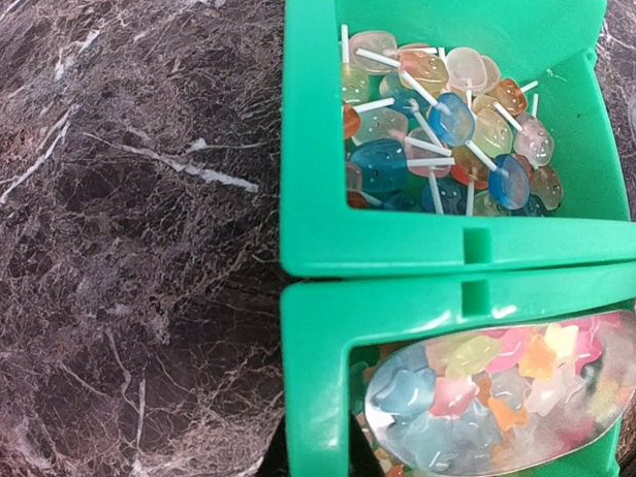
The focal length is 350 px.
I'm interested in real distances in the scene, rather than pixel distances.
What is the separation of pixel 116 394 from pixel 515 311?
200 millimetres

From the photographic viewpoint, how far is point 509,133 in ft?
0.480

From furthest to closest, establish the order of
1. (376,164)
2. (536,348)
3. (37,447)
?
(37,447) > (376,164) > (536,348)

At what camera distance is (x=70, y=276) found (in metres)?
0.169

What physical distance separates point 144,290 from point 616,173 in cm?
24.7

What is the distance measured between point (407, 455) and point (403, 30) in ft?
0.551

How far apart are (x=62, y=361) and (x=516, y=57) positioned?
30.6 cm

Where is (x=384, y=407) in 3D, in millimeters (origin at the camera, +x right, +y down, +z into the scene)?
(20, 51, 98)

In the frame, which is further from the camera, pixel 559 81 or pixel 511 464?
pixel 559 81

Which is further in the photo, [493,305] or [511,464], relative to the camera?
[511,464]

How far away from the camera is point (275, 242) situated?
0.178 metres

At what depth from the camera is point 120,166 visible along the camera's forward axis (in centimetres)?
17.6

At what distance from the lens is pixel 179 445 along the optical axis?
0.544ft

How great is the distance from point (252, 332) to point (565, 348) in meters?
0.141

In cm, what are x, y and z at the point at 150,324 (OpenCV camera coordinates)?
(-8.9, 4.6, 17.1)

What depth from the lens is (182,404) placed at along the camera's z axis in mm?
168

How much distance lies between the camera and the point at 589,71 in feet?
0.435

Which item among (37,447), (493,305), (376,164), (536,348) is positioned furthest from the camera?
(37,447)

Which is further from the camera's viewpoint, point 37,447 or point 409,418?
point 37,447

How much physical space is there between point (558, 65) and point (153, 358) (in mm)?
272

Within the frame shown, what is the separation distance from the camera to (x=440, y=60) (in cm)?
14.1

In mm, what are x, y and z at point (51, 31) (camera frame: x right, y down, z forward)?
(-197, -154, 179)

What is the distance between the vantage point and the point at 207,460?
16.6 centimetres
